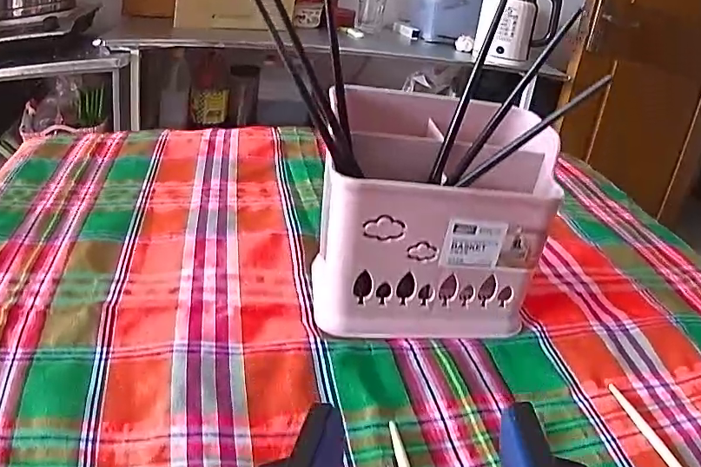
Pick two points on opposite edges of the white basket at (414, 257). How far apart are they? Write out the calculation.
Physical span ≈ 14.2 cm
Edges: (322, 207), (545, 235)
Span in the image = √((545 − 322)² + (235 − 207)²) = 225 px
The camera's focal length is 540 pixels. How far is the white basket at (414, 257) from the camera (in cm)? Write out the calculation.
Depth = focal length × physical span ÷ span in the image = 540 × 14.2 ÷ 225 = 34.1 cm
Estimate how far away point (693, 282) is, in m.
0.500
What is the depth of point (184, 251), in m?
0.384
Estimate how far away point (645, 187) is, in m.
1.820
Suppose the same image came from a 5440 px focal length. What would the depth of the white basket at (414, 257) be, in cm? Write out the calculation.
Depth = focal length × physical span ÷ span in the image = 5440 × 14.2 ÷ 225 = 343.3 cm
